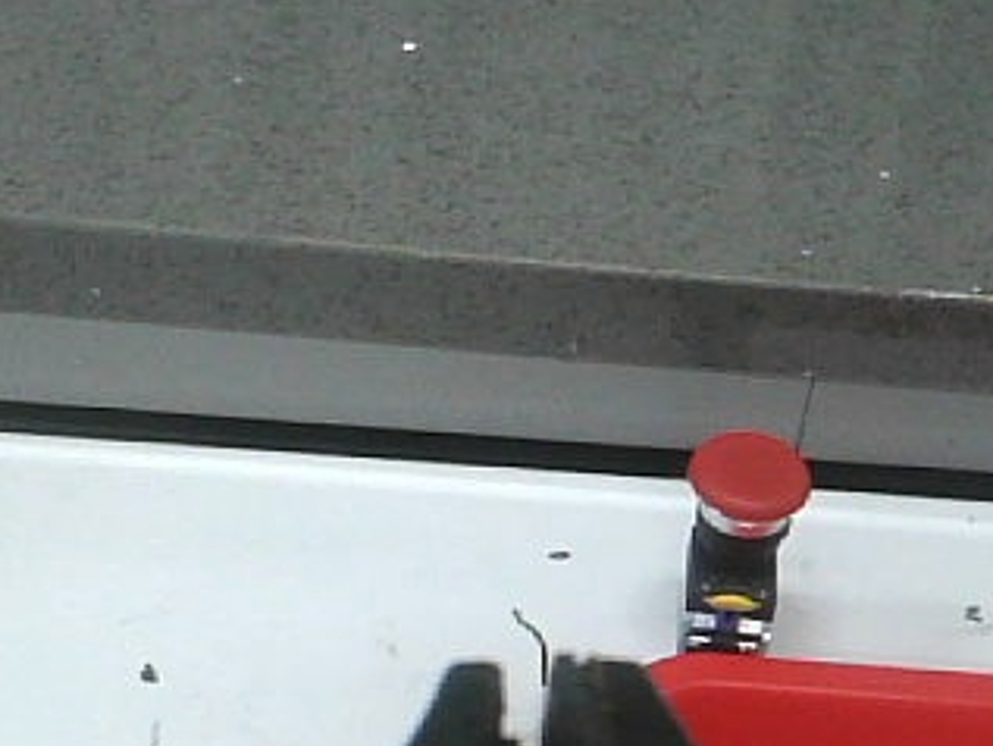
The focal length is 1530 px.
[request] Looking at the picture, what's the actual width of the red button?
[reply] Around 3.7 cm across.
[request] Find the depth of the red button.
[reply] Depth: 47.8 cm.
